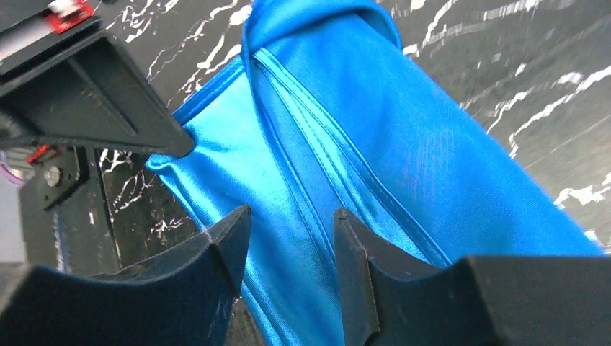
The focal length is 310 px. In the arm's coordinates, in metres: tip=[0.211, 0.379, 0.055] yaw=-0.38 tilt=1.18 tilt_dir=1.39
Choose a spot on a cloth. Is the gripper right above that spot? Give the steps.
Cloth: pixel (327, 130)
Spot straight below the gripper: (314, 219)
Offset right in the picture: about 0.012 m
Offset up in the picture: about 0.050 m
Picture right, in the arm's axes = (cos(yaw), sin(yaw)) = (cos(-0.38), sin(-0.38)) = (0.929, -0.371)
Picture up, in the arm's axes = (-sin(yaw), cos(yaw)) = (0.371, 0.929)
Move = offset right * picture right + offset up * picture up = 0.012 * (0.929, -0.371) + 0.050 * (0.371, 0.929) = (0.030, 0.042) m
Target = tip + move = (0.211, 0.379) + (0.030, 0.042) = (0.241, 0.421) m
Length of the move = sqrt(0.030^2 + 0.042^2) = 0.052 m
Lined up (within 0.02 m)? 0.052 >= 0.02, so no
